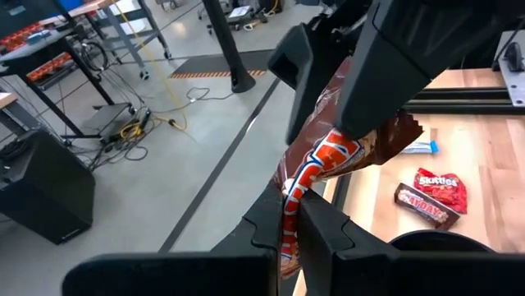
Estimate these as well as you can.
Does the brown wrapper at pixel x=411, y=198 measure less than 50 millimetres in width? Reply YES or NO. YES
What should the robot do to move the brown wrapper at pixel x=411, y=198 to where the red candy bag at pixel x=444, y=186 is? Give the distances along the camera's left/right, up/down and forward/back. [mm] Right by 61 millimetres / up by 20 millimetres / forward by 7 millimetres
